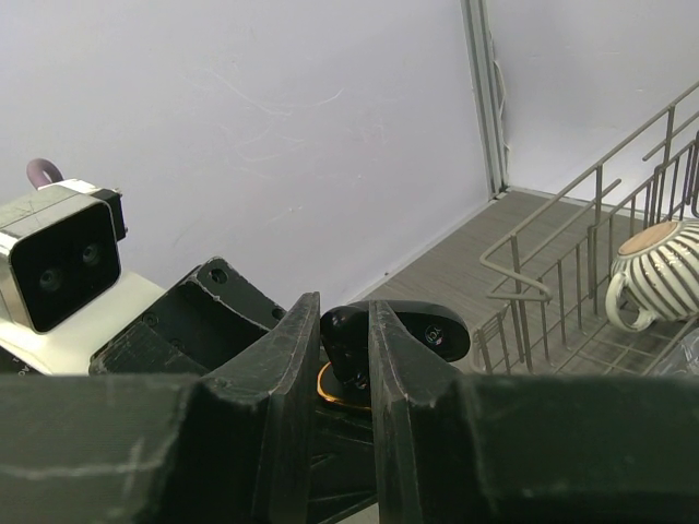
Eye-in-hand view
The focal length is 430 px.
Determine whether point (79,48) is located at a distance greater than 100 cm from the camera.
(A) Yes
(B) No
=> (B) No
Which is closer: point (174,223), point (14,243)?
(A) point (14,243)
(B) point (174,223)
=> (A) point (14,243)
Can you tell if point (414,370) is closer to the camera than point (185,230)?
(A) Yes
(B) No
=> (A) Yes
